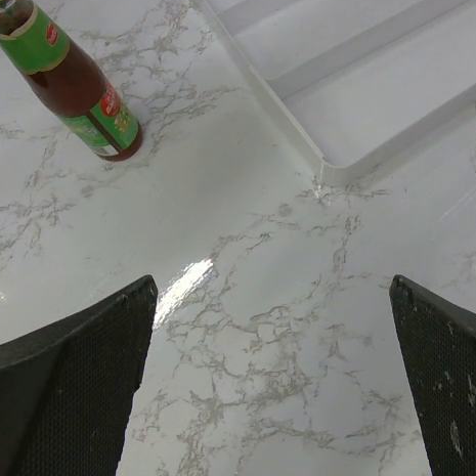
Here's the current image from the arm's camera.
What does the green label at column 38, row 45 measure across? About 3.8 centimeters.
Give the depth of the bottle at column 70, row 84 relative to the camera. About 29.6 centimeters.
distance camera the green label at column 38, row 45 About 26.3 centimeters.
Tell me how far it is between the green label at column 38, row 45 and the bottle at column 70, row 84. About 3.6 centimeters.
